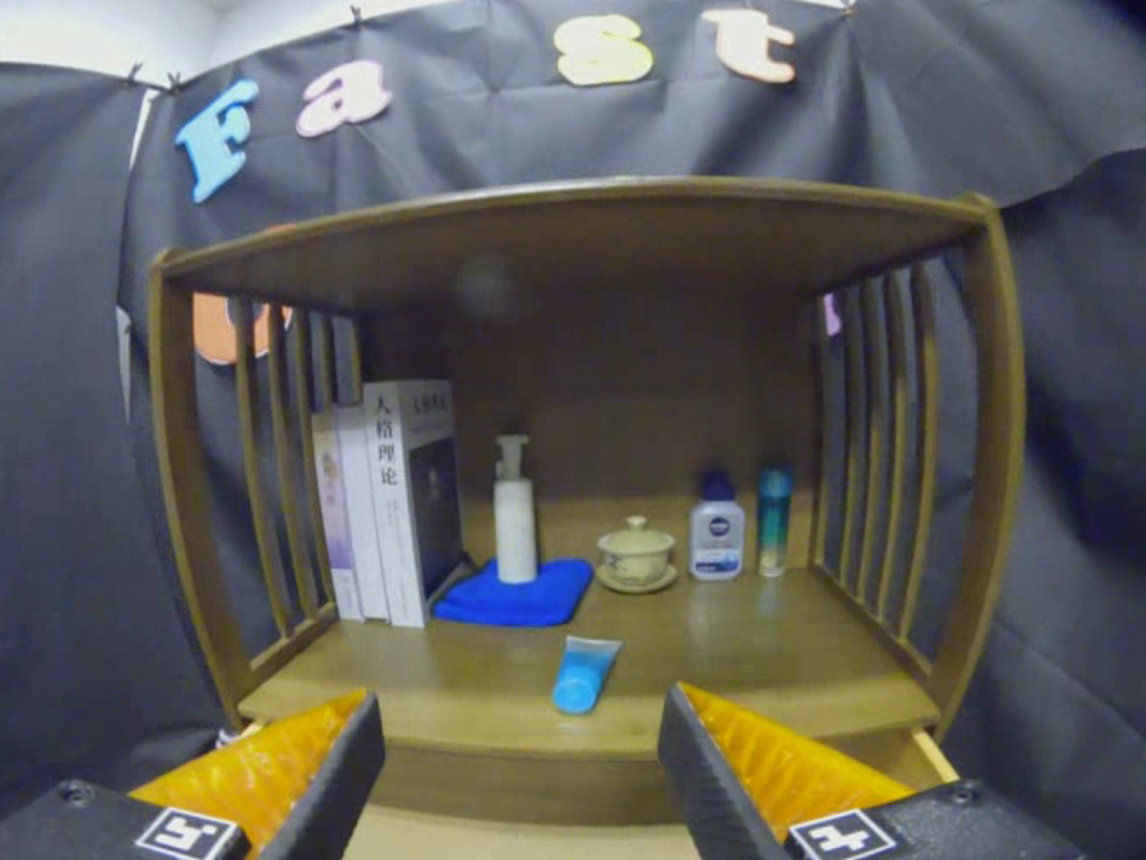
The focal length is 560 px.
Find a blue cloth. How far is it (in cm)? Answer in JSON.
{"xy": [538, 604], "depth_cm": 52.0}
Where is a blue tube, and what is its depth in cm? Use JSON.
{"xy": [583, 668], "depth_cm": 38.1}
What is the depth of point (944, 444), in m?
0.775
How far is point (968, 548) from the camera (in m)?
0.287
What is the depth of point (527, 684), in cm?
39.9
